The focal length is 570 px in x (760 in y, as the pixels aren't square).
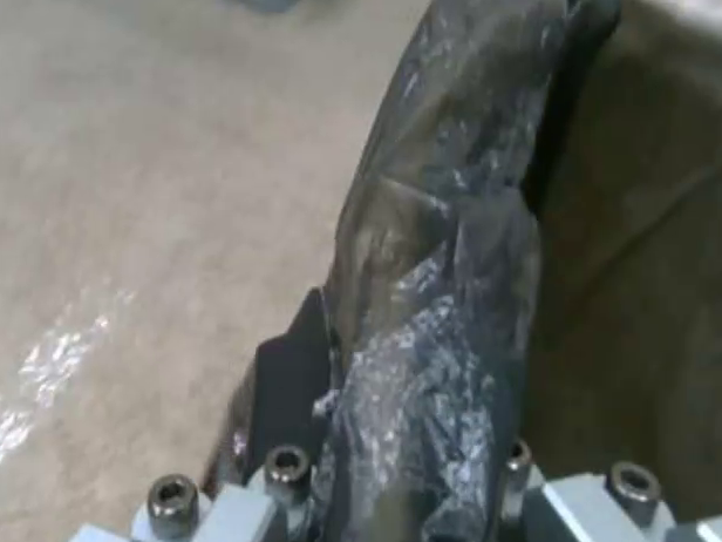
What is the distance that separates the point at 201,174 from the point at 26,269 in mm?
179

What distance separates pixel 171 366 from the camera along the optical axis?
0.431m

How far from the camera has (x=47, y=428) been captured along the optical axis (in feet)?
1.252

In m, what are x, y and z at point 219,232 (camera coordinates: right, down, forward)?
(-0.131, -0.026, 0.522)

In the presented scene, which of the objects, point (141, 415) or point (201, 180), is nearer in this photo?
point (141, 415)

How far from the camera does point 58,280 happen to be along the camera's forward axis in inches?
18.16

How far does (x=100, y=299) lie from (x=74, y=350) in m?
0.044

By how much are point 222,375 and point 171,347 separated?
0.152ft

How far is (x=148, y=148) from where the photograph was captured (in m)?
0.579

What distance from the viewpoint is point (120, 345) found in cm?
43.3

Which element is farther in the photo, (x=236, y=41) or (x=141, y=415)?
(x=236, y=41)

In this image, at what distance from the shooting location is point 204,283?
485mm

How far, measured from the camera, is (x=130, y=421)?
39.6 cm

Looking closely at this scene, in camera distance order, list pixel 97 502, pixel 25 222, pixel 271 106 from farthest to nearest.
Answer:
pixel 271 106, pixel 25 222, pixel 97 502

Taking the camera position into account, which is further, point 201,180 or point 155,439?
point 201,180

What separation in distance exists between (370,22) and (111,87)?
1.129 ft

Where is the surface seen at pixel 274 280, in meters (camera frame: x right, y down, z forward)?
(-0.076, 0.007, 0.499)

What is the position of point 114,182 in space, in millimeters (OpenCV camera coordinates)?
(-242, -66, 543)

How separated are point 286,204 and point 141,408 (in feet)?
0.711

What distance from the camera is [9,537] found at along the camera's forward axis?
1.089 feet

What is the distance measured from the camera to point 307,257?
0.520 m

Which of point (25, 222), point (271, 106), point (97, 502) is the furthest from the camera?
point (271, 106)

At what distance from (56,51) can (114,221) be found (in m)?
0.266
